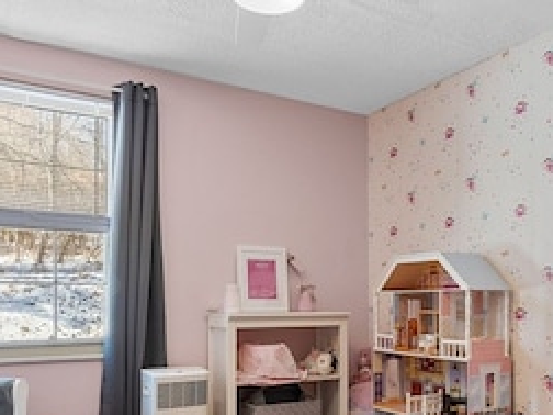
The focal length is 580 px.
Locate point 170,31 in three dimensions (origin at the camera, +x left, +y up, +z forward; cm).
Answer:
(51, 85, 326)

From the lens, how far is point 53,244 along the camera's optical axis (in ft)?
11.4

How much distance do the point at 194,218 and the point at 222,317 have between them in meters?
0.65

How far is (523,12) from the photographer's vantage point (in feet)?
9.41

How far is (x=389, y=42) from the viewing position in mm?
3245

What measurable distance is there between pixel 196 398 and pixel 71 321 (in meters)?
0.86

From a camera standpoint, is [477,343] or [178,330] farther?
[178,330]

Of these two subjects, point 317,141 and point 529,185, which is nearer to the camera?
point 529,185

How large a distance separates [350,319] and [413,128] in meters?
1.39

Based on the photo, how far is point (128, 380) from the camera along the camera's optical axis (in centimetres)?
329

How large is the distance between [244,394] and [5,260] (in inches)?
61.0

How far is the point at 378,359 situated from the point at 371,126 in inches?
68.3

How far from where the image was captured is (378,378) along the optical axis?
3654 mm

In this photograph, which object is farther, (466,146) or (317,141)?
(317,141)

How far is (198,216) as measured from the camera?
3.74m

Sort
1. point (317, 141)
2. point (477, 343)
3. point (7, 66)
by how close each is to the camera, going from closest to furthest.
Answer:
point (477, 343)
point (7, 66)
point (317, 141)

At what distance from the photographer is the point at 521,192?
3072 millimetres

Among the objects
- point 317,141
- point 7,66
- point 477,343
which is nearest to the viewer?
point 477,343

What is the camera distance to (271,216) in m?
3.97

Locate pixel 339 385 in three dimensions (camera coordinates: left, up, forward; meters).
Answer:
(-0.42, -1.18, 3.64)

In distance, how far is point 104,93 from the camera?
11.9ft

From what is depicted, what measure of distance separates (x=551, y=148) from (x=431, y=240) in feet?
3.33

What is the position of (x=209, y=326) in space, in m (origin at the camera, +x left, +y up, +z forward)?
(0.40, -0.77, 3.66)
